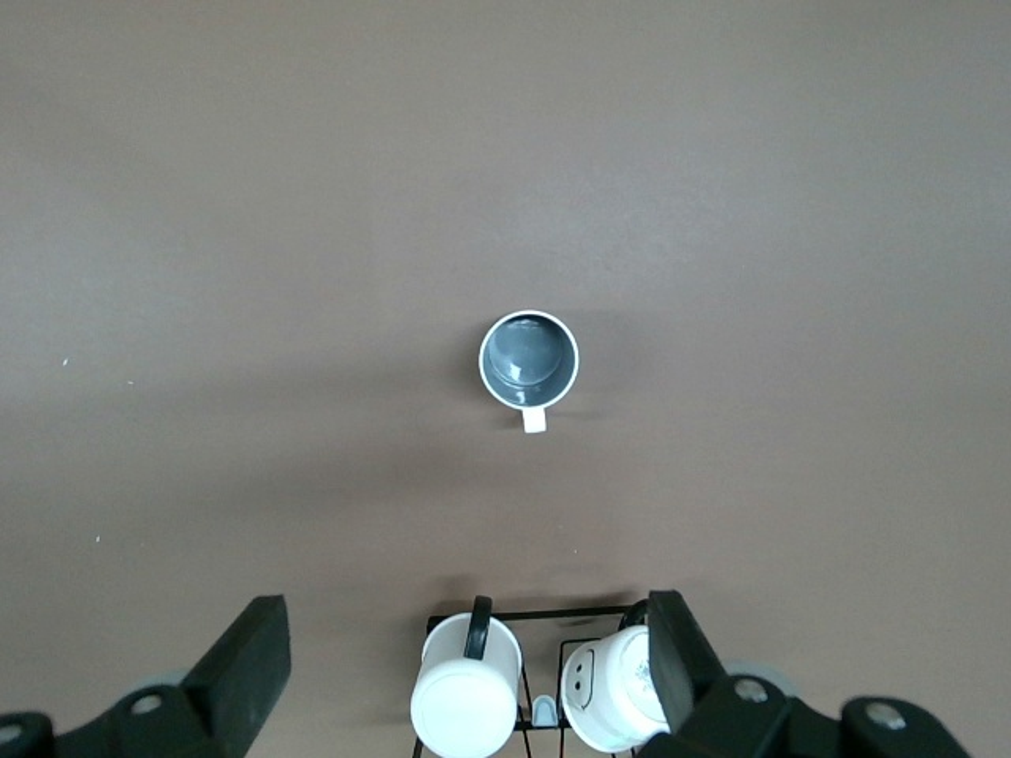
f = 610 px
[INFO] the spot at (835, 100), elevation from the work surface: 0.0 centimeters
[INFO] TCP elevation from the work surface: 44.0 centimeters
